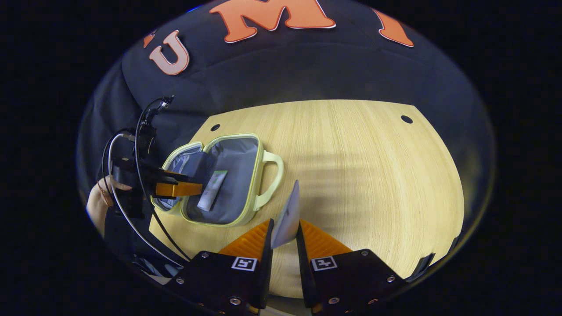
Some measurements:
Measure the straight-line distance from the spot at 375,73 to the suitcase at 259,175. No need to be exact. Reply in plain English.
Looks like 58 cm.

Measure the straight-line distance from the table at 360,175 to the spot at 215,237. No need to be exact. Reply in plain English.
Looks like 43 cm.

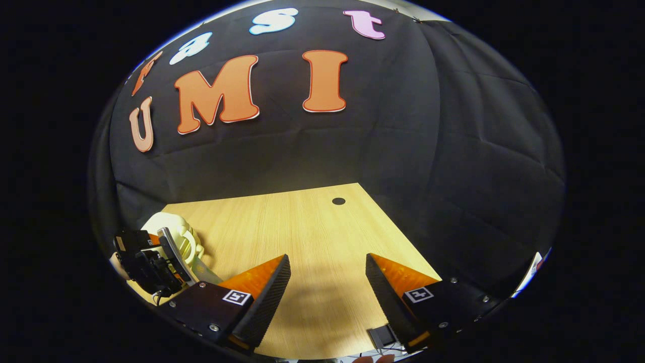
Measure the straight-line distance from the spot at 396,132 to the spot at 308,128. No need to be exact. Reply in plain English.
Looks like 40 cm.

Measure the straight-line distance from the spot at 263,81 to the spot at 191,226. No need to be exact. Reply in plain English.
Looks like 69 cm.

